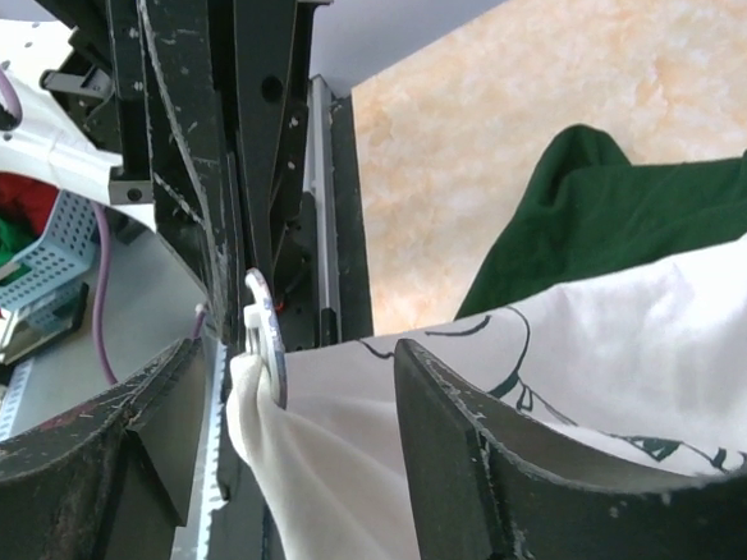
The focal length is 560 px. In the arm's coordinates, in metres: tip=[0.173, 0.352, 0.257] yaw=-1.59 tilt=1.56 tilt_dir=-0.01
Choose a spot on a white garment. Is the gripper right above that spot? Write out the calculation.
White garment: pixel (688, 349)
Going straight down, the gripper lands at: (349, 393)
Gap right in the picture ≈ 0.109 m
Gap up in the picture ≈ 0.077 m
Picture right, in the arm's axes = (cos(yaw), sin(yaw)) = (cos(-1.59), sin(-1.59)) = (-0.019, -1.000)
Picture up, in the arm's axes = (-sin(yaw), cos(yaw)) = (1.000, -0.019)
Move = gap right × picture right + gap up × picture up = 0.109 × (-0.019, -1.000) + 0.077 × (1.000, -0.019) = (0.075, -0.110) m
Goal = tip + move = (0.173, 0.352) + (0.075, -0.110) = (0.248, 0.242) m
Length of the move = √(0.075² + (-0.110)²) = 0.133 m
Lined up (within 0.02 m)? 0.133 ≥ 0.02, so no
